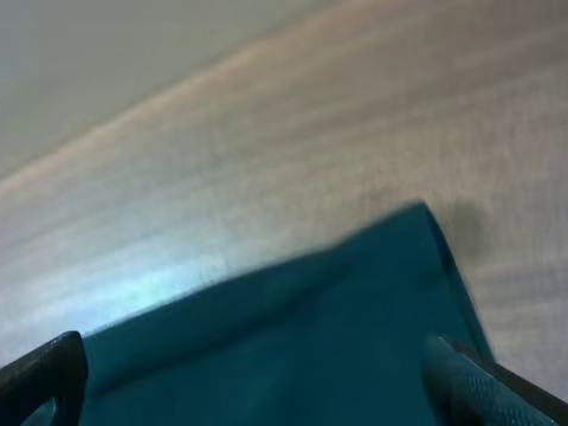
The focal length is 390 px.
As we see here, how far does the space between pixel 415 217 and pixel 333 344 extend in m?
0.087

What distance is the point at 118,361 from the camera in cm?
27.5

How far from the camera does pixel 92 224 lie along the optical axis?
331 millimetres

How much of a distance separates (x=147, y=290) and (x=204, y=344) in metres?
0.066

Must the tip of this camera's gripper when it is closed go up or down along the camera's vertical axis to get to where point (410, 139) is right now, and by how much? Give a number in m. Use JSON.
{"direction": "up", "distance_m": 0.080}

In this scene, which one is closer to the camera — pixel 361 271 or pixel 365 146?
pixel 361 271

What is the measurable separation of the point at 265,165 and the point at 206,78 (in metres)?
0.109

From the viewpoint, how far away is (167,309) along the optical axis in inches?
10.74

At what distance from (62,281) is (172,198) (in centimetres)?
13.1

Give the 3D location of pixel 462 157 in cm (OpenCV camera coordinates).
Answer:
(10.1, -3.1, 22.3)

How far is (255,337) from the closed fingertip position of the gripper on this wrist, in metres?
0.152

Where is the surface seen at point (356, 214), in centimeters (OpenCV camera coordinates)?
(4.4, 0.1, 23.8)

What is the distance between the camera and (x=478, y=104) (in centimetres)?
22.8

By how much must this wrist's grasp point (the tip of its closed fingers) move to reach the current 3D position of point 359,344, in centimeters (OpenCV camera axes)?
(4.7, 3.8, 11.9)

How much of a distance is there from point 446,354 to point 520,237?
0.463 ft

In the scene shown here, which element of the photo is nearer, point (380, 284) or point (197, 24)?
point (380, 284)

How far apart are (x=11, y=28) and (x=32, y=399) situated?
28.6 cm

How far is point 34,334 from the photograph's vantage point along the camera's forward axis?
32.2 cm

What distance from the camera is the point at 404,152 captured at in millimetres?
237

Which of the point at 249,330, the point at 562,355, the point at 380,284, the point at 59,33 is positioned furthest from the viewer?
the point at 59,33

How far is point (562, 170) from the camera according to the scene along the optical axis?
0.201 m

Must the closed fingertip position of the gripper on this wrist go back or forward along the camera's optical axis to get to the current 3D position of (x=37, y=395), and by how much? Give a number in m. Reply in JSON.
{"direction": "back", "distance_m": 0.024}

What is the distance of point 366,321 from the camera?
21.7cm

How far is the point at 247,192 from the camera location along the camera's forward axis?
0.274 m

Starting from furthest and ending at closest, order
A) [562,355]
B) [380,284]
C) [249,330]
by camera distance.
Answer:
[249,330], [380,284], [562,355]

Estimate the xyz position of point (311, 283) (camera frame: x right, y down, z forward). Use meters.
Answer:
(0.017, 0.043, 0.236)
